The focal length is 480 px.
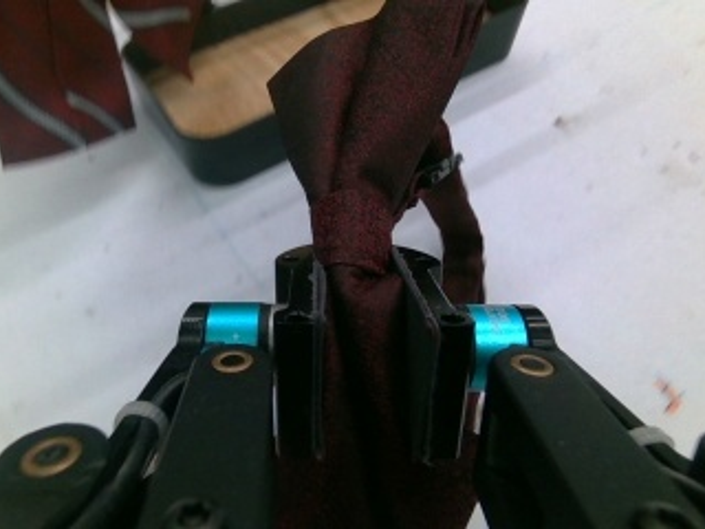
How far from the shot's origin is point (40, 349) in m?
0.167

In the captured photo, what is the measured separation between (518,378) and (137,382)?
0.138 meters

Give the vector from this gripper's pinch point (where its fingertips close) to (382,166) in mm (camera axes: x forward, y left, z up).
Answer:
(-9, -7, 29)

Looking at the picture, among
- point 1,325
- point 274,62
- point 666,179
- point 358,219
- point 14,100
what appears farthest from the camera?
point 274,62

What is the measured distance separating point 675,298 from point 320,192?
0.507ft

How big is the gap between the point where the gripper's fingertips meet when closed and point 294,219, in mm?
98

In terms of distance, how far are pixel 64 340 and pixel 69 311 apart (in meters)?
0.012

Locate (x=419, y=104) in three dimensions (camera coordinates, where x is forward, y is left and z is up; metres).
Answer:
(0.106, -0.014, 0.035)

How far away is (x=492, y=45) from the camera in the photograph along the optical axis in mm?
256

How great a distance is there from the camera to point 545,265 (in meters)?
0.195

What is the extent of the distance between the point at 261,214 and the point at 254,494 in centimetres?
17.0

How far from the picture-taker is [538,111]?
24.9 centimetres

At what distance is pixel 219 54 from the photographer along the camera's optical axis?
25.9 centimetres

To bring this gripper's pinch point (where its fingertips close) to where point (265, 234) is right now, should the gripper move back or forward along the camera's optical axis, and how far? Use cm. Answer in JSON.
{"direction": "forward", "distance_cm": 8.6}

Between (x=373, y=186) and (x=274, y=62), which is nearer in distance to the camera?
(x=373, y=186)

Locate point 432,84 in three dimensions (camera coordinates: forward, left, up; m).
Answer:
(0.107, -0.017, 0.039)

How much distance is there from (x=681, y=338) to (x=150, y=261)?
0.660 ft

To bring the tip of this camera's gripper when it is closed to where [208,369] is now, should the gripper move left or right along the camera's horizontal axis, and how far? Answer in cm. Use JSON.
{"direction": "left", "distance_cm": 2.0}

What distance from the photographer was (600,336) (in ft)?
0.584

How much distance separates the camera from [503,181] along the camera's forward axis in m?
0.220

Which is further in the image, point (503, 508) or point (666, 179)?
point (666, 179)

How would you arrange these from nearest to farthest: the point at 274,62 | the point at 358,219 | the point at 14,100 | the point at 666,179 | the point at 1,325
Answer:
1. the point at 358,219
2. the point at 14,100
3. the point at 1,325
4. the point at 666,179
5. the point at 274,62

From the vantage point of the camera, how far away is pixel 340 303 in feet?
0.298

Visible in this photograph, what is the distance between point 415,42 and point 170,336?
13.0cm

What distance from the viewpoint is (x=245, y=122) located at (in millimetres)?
193

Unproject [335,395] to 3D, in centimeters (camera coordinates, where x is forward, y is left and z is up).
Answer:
(8.6, 0.3, -2.4)
